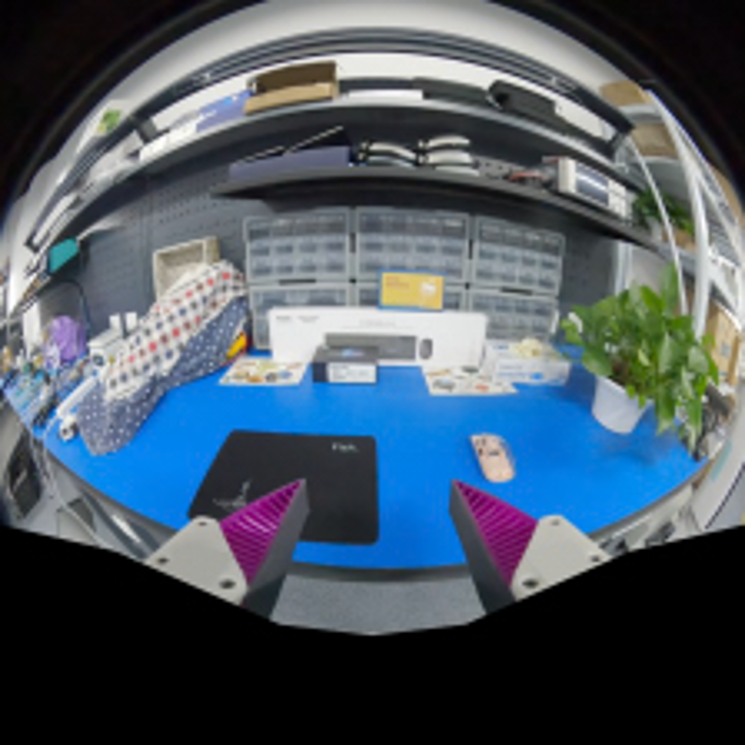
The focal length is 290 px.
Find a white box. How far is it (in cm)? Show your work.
Location: (297, 334)
Endpoints: (270, 332), (483, 339)
Apparent size = √((483 − 270)² + (339 − 332)²) = 213 px
Actual size ≈ 53.7 cm
Distance from the camera = focal length × actual size ÷ apparent size = 290 × 53.7 ÷ 213 = 73.1 cm
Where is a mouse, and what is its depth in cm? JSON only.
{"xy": [493, 453], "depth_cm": 41.4}
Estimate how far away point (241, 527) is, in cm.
9.7
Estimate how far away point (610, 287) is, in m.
0.81
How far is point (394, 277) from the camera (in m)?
0.64
